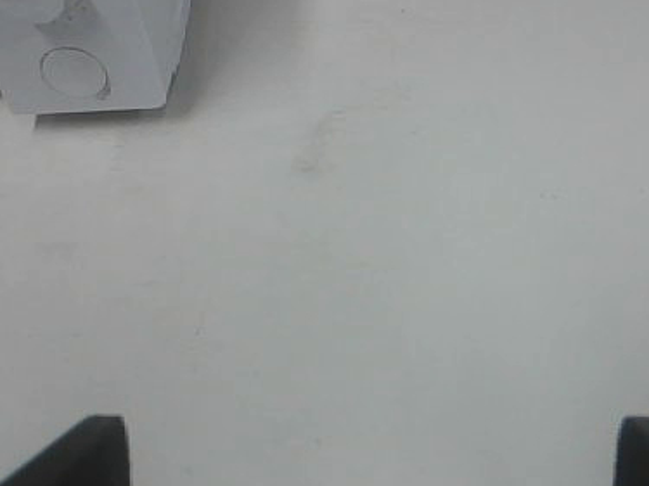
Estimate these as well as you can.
<question>lateral offset of the round button seen at [71, 71] from the gripper fingers?</question>
<answer>From here, 16.4cm to the left.</answer>
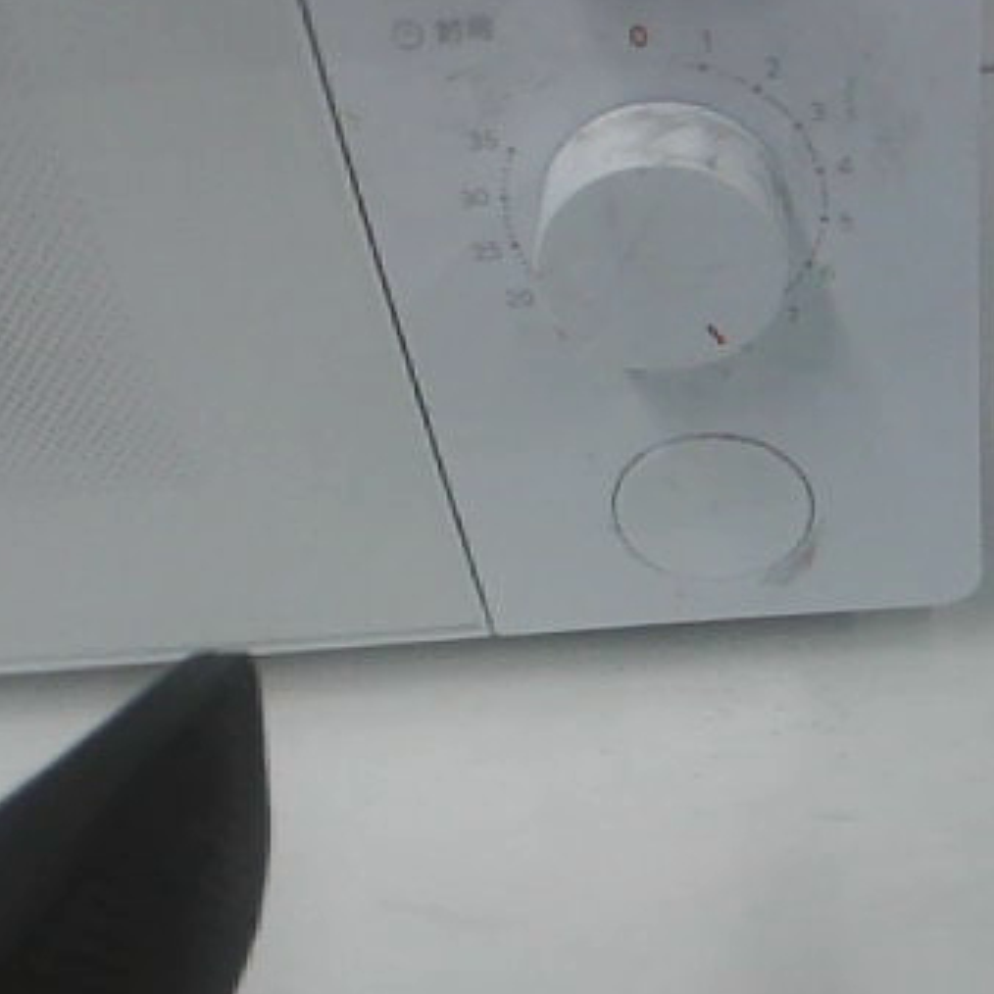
<question>lateral offset of the round button seen at [713, 504] from the gripper fingers?</question>
<answer>From here, 1.0cm to the right.</answer>
